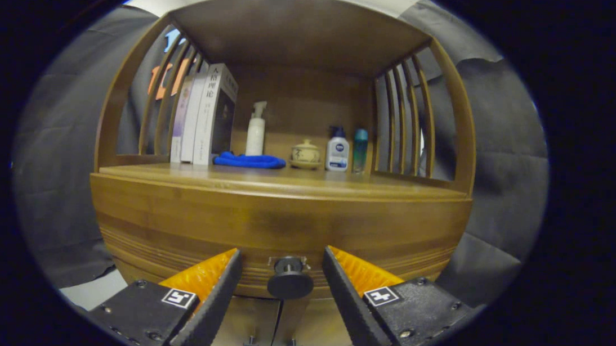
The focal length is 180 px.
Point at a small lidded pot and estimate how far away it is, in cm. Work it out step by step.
Position in the image: (306, 154)
Endpoints: (291, 152), (320, 155)
Size in pixels = √((320 - 291)² + (155 - 152)²) = 29 px
Real size ≈ 8.6 cm
Distance = focal length · real size / size in pixels = 180 · 8.6 / 29 = 53.4 cm
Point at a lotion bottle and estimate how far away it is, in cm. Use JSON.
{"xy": [338, 151], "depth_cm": 55.4}
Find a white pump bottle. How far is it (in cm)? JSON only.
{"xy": [255, 131], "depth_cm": 52.4}
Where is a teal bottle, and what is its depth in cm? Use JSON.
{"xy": [360, 149], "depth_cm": 56.4}
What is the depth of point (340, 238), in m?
0.16
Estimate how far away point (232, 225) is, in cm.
15.2
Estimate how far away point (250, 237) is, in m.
0.15
